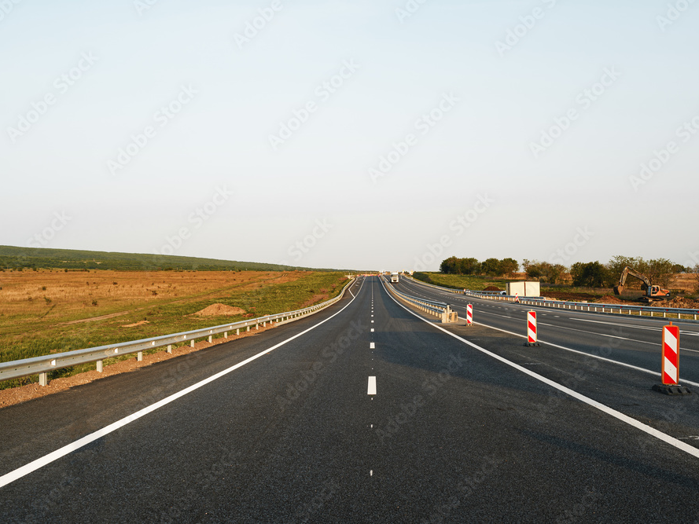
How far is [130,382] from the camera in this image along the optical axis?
10.3m

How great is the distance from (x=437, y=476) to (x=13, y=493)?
156 inches

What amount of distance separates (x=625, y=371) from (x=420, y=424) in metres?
7.28

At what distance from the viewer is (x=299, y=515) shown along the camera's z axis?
3892 mm

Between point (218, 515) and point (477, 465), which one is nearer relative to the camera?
point (218, 515)

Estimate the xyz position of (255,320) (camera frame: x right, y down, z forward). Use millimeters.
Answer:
(-4920, 3131, 24887)

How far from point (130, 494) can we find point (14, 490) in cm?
108

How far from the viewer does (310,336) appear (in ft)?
69.1

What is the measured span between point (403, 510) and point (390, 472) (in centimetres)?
88

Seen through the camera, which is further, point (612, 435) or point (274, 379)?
point (274, 379)

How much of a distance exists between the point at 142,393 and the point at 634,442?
8.18 meters

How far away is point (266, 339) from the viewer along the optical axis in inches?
780

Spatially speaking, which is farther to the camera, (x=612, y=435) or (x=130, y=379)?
(x=130, y=379)

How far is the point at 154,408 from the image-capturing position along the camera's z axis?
7.79 metres

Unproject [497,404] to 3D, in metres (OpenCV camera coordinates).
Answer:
(2.51, 2.42, 7.94)

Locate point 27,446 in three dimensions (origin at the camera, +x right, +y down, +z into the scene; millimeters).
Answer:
(-3901, 2243, 5780)

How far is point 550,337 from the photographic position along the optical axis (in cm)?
2030

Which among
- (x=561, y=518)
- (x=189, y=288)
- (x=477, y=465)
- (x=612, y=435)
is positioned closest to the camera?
(x=561, y=518)

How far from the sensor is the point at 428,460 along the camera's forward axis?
5.20m

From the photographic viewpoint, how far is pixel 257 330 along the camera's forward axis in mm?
25026

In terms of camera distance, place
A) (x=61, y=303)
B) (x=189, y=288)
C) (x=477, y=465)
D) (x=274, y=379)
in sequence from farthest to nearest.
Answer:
(x=189, y=288) → (x=61, y=303) → (x=274, y=379) → (x=477, y=465)

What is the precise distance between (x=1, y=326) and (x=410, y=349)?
26816 millimetres

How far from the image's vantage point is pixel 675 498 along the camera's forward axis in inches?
161
